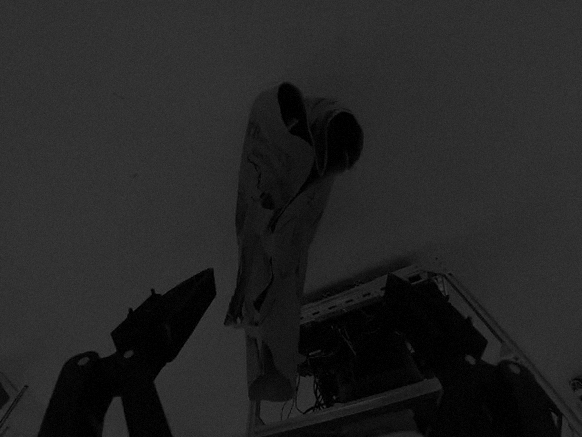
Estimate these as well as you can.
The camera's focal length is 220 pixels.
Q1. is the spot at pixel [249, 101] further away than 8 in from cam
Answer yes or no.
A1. Yes

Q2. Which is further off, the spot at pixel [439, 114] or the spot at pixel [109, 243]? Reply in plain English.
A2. The spot at pixel [109, 243] is further away.

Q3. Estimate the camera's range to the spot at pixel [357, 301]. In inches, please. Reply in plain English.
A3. 22.9 in or so.

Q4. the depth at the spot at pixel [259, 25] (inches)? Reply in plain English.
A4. I'd estimate 13.3 in.

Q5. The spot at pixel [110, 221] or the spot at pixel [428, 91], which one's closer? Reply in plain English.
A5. It looks like the spot at pixel [428, 91] is nearer.

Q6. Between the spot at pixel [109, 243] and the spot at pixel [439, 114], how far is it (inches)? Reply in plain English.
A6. Close to 31.1 in.

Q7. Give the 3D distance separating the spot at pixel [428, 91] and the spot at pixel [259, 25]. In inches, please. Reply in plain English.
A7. 12.5 in

